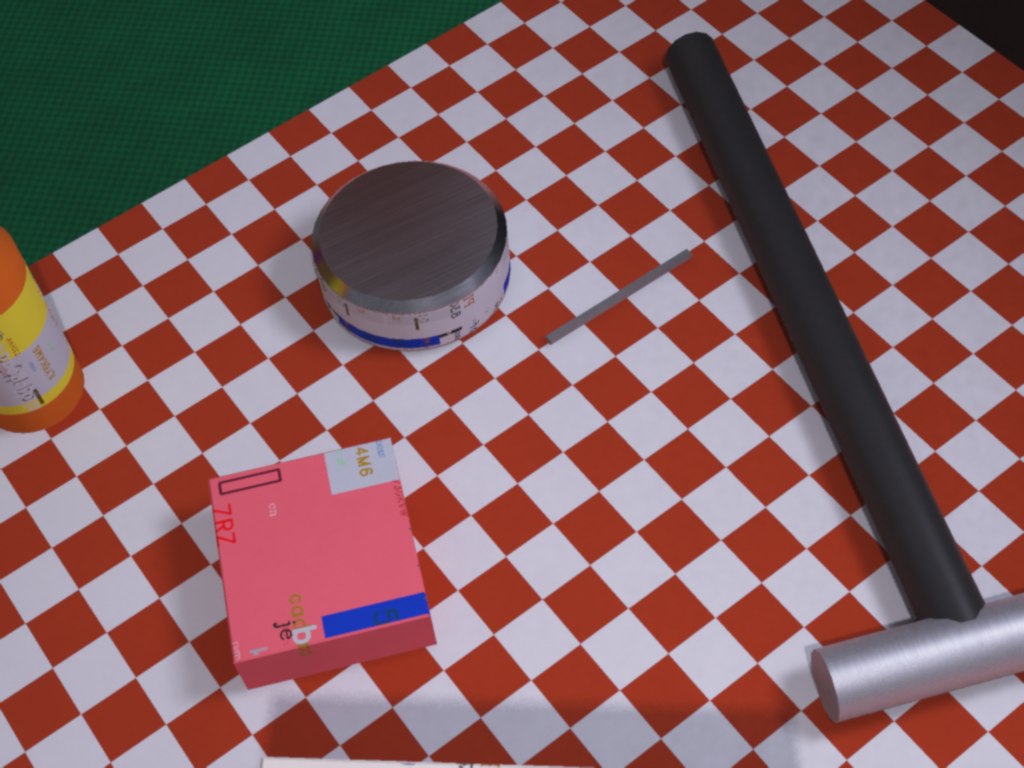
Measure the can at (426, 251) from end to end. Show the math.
Real span ~ 8.3 cm
Edges: (319, 279), (507, 231)
Apparent span = sqrt((507 - 319)**2 + (279 - 231)**2) = 194 px
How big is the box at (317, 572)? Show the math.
Real span ~ 8.3 cm
Edges: (291, 460), (339, 667)
Apparent span = sqrt((339 - 291)**2 + (667 - 460)**2) = 212 px
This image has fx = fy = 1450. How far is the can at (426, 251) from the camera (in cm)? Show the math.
Depth = focal length * real span / apparent span = 1450 * 8.3 / 194 = 62.0 cm
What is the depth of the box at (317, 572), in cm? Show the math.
Depth = focal length * real span / apparent span = 1450 * 8.3 / 212 = 56.8 cm
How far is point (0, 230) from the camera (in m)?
0.56
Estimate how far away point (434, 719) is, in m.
0.54
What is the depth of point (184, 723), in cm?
54.4
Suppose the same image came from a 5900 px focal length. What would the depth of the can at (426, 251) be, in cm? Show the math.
Depth = focal length * real span / apparent span = 5900 * 8.3 / 194 = 252.4 cm
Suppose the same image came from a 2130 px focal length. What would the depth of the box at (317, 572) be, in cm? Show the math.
Depth = focal length * real span / apparent span = 2130 * 8.3 / 212 = 83.4 cm
